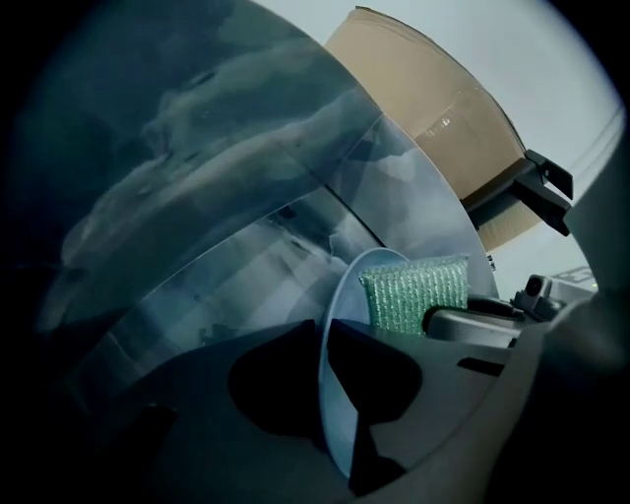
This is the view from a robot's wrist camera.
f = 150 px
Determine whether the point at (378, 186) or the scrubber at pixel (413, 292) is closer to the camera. scrubber at pixel (413, 292)
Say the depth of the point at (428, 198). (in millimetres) 155
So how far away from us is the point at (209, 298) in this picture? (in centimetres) 7.7
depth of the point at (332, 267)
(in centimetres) 14.9
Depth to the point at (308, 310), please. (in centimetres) 11.2
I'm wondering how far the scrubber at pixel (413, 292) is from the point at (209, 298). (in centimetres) 14.1
